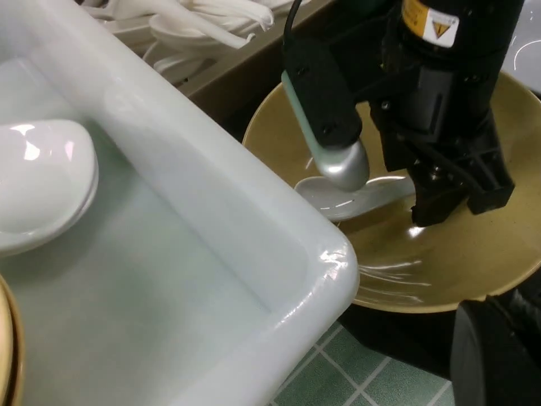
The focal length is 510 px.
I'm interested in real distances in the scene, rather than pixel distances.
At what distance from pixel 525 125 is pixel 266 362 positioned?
0.885ft

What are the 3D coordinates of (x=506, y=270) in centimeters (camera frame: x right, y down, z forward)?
(14.9, 4.2, 31.2)

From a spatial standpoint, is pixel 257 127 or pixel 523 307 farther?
pixel 257 127

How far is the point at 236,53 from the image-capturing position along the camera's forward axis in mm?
414

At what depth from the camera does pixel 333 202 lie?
0.397 meters

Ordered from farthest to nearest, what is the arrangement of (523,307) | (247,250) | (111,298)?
(111,298)
(247,250)
(523,307)

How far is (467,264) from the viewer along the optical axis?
349 millimetres

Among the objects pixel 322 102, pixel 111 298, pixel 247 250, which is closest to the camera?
pixel 322 102

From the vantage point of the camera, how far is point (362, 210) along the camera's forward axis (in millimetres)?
396

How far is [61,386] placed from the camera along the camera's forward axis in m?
0.376

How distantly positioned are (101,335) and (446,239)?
27.1cm

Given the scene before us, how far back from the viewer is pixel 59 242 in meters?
0.441

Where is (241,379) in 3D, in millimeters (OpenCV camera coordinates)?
(-13, 77, 223)

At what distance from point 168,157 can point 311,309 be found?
0.168 metres

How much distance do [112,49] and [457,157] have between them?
22.9cm

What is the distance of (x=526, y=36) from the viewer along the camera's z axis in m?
0.494

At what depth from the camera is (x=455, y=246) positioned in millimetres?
372

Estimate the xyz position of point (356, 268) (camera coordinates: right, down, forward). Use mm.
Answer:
(42, 32, 249)

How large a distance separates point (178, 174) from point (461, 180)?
0.619 feet

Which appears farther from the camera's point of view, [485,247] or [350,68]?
[485,247]

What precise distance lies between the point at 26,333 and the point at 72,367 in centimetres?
5.0

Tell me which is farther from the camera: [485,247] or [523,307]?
[485,247]

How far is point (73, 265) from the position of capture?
42.7cm
